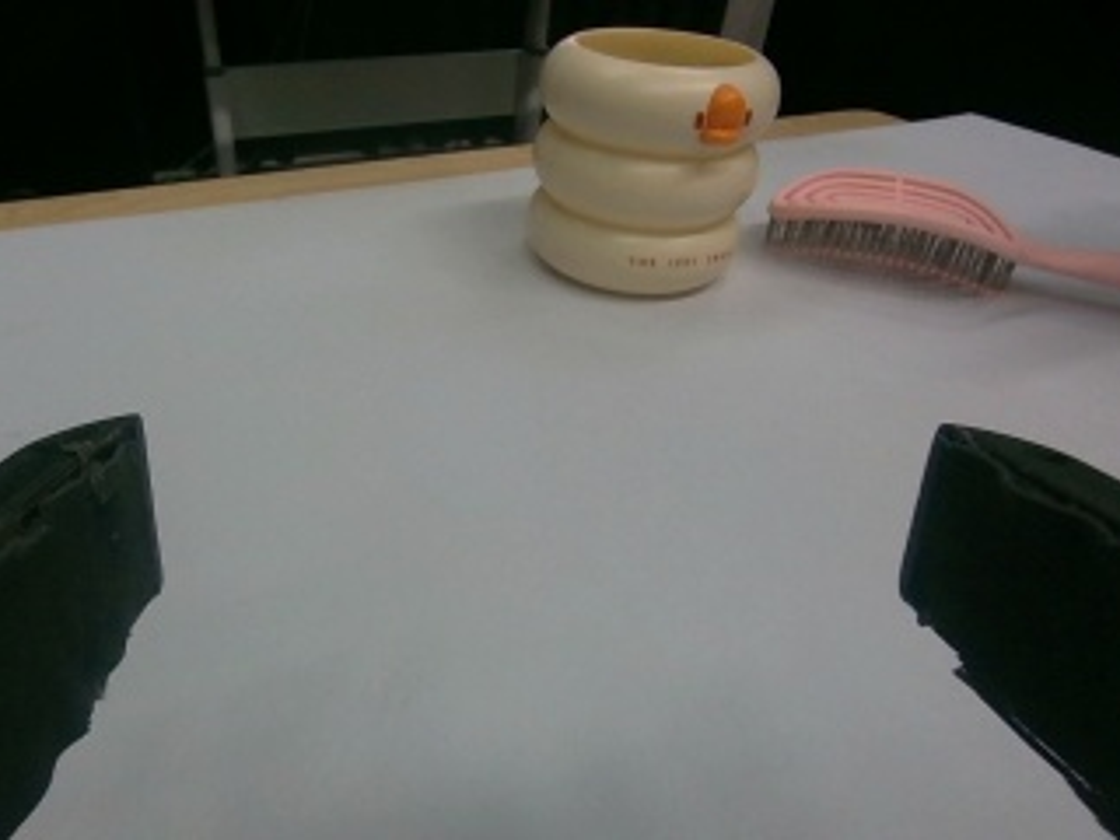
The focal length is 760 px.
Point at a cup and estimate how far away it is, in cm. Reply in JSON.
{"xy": [656, 96], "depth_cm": 29.7}
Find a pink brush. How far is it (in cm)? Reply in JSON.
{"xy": [883, 218], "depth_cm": 37.3}
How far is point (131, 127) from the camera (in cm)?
154.5
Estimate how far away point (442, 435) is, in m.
0.26
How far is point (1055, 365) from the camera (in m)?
0.32
